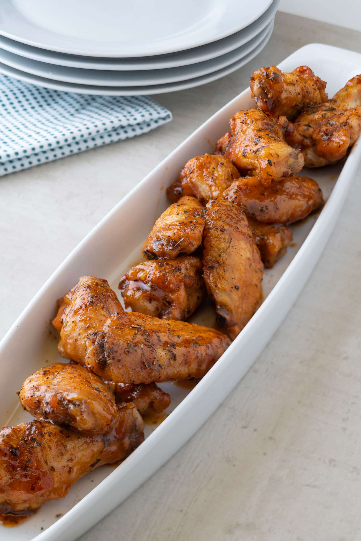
Operator: Width across the saucy chicken piece at (152, 349), please. I need it in cm. Number only.
Robot: 3.9
Operator: Camera distance of the saucy chicken piece at (152, 349), in cm? Number only.
Robot: 45.7
